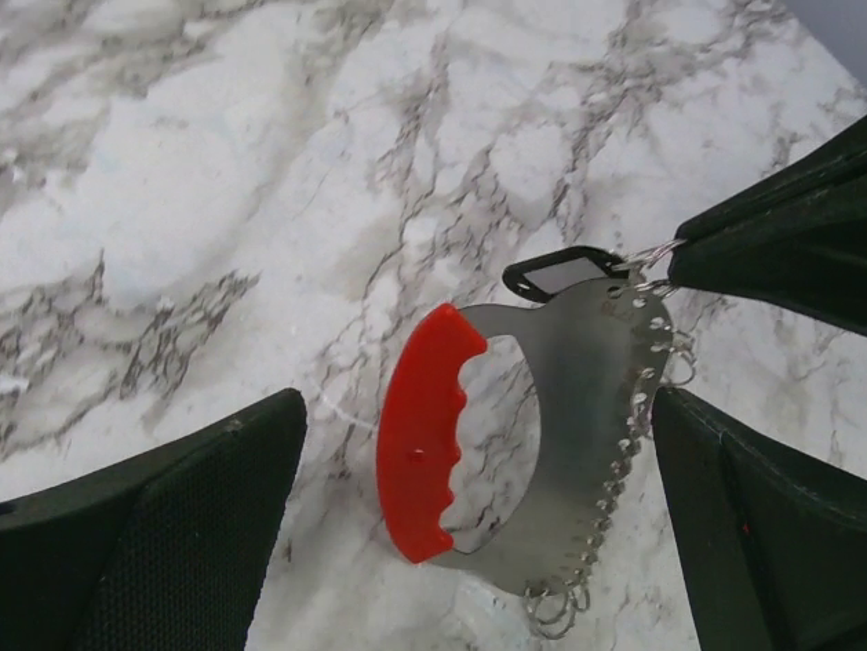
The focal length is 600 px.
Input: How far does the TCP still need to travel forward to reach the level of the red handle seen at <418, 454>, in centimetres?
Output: 1.7 centimetres
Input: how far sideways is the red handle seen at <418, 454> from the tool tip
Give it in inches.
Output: 0.9 inches left
